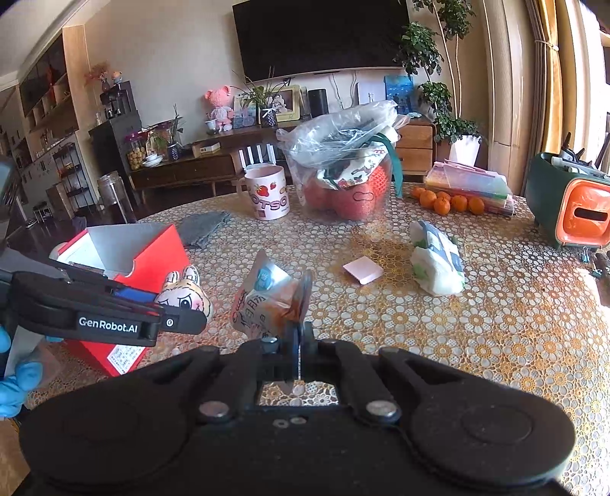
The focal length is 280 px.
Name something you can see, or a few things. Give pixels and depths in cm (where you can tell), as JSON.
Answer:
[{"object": "rabbit", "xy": [184, 294], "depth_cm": 21.2}, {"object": "silver sausage snack pouch", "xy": [267, 297]}, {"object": "red box", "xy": [153, 260], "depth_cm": 33.6}]

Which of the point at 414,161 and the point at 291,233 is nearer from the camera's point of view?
the point at 291,233

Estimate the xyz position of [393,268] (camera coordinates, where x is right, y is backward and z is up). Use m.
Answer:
(0.136, -0.395, -0.011)

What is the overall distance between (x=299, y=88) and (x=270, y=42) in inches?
16.32

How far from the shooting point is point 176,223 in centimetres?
64.5

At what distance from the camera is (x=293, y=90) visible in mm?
1776

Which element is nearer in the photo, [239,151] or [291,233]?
[291,233]

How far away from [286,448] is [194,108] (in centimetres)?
254.9

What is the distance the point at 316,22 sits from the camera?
138.6 cm

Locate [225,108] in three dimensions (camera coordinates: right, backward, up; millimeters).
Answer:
(-574, -1949, 1195)

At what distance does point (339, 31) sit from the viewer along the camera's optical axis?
1395mm

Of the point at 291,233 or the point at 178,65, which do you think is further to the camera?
the point at 178,65

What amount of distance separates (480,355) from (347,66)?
1906 mm

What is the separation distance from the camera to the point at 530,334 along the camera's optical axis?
0.816 feet

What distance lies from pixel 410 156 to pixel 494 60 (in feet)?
2.809

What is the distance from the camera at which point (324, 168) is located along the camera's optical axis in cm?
49.4

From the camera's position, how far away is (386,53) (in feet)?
4.633

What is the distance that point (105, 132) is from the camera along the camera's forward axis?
1.972m
